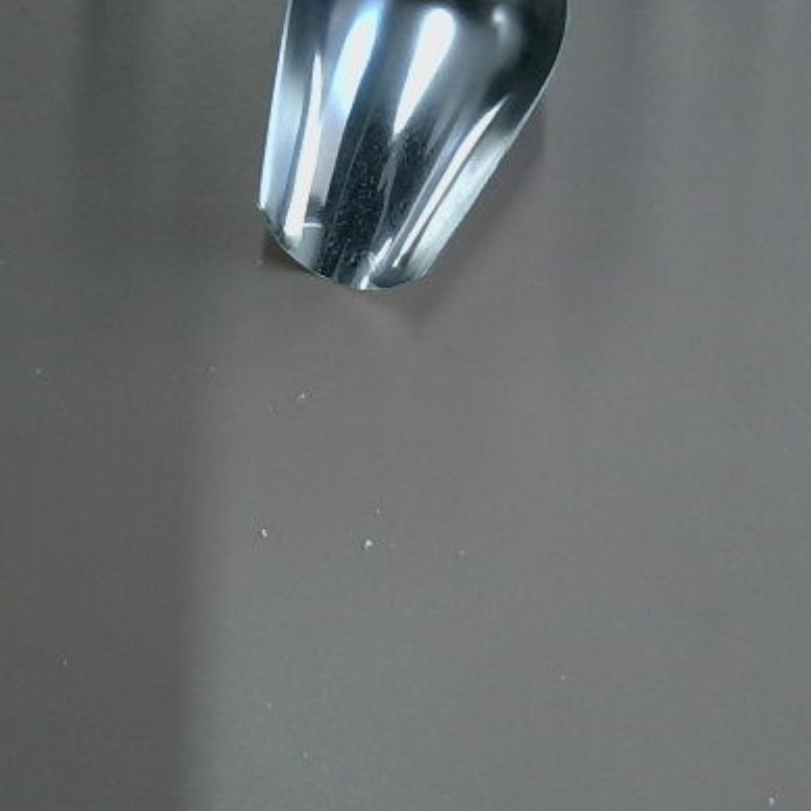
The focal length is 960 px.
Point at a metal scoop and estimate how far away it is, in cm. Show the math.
Location: (422, 32)
Opposite edges: (279, 75), (528, 115)
Size in the image = √((528 - 279)² + (115 - 75)²) = 252 px
Actual size ≈ 9.0 cm
Distance = focal length · actual size / size in the image = 960 · 9.0 / 252 = 34.3 cm
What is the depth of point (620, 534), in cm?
37.9
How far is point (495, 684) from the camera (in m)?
0.378
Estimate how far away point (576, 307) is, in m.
0.377
